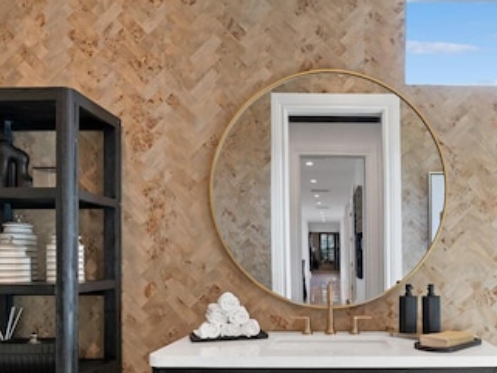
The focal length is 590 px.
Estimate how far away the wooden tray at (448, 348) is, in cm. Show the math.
Endpoints: (415, 348), (481, 343)
True size ≈ 23.5 cm
Apparent size = √((481 - 415)² + (348 - 343)²) = 66 px
Distance from the camera = focal length × true size / apparent size = 590 × 23.5 / 66 = 210.1 cm
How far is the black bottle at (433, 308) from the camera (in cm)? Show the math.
Endpoints: (431, 283), (431, 333)
True size ≈ 20.3 cm
Apparent size = 333 - 283 = 50 px
Distance from the camera = focal length × true size / apparent size = 590 × 20.3 / 50 = 239.5 cm
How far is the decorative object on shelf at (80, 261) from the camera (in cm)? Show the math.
Endpoints: (53, 233), (53, 283)
True size ≈ 19.5 cm
Apparent size = 283 - 233 = 50 px
Distance from the camera = focal length × true size / apparent size = 590 × 19.5 / 50 = 230.1 cm
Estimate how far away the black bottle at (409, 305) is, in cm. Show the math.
Endpoints: (408, 283), (408, 334)
True size ≈ 21.2 cm
Apparent size = 334 - 283 = 51 px
Distance from the camera = focal length × true size / apparent size = 590 × 21.2 / 51 = 245.3 cm
